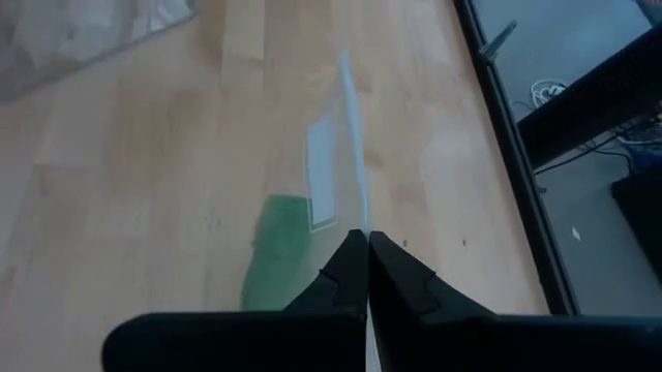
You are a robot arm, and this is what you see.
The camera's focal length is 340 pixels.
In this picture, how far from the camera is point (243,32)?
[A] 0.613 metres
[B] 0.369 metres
B
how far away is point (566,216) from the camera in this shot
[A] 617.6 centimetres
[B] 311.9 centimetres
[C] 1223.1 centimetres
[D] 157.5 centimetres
D
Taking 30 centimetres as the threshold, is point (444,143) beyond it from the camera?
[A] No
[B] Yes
B
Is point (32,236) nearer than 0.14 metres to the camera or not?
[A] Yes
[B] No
B
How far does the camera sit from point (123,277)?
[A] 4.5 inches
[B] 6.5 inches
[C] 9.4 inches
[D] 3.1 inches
C
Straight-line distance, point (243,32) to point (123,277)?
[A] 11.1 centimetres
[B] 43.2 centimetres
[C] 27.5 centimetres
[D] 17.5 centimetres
C
